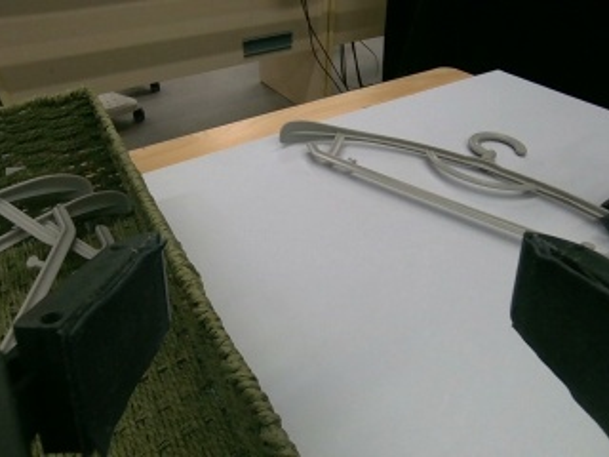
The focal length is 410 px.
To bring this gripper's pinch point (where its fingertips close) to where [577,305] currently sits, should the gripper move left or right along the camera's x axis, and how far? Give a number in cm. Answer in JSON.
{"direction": "right", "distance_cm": 4.3}

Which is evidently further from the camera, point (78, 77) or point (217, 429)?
point (78, 77)

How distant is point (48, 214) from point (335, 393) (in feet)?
0.831

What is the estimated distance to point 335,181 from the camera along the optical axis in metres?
0.431

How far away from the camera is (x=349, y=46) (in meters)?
1.976

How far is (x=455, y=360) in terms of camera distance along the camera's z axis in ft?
0.892

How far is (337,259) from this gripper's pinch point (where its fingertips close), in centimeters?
23.1

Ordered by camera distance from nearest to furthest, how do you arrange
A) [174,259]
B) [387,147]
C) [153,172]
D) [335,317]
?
[174,259], [335,317], [153,172], [387,147]

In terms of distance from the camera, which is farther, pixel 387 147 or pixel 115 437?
pixel 387 147

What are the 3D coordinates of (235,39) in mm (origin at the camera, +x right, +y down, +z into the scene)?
(-250, -678, 1470)

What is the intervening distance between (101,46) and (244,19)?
0.490 m

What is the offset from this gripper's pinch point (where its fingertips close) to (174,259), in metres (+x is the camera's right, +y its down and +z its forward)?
(-0.062, 0.006, 0.059)

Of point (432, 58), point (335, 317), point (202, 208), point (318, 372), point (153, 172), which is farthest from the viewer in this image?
point (432, 58)

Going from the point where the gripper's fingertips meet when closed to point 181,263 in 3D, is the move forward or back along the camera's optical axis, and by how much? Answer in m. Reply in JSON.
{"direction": "forward", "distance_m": 0.056}

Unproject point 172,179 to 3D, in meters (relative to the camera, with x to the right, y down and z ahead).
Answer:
(-0.139, -0.051, 0.432)

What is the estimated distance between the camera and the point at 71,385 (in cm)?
6.1

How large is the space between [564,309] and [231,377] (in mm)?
96

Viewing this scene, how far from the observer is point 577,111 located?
0.559 m

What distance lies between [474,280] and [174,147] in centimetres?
38.3

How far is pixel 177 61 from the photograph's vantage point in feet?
4.620

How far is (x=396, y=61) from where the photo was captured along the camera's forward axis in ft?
4.428

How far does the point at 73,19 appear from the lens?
1183 millimetres

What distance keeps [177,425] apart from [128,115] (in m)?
1.928

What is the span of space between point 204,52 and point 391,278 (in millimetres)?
1357

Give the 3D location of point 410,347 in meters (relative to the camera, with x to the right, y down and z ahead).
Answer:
(0.071, 0.080, 0.279)

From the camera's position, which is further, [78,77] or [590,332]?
[78,77]

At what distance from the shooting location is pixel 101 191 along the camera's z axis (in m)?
0.346
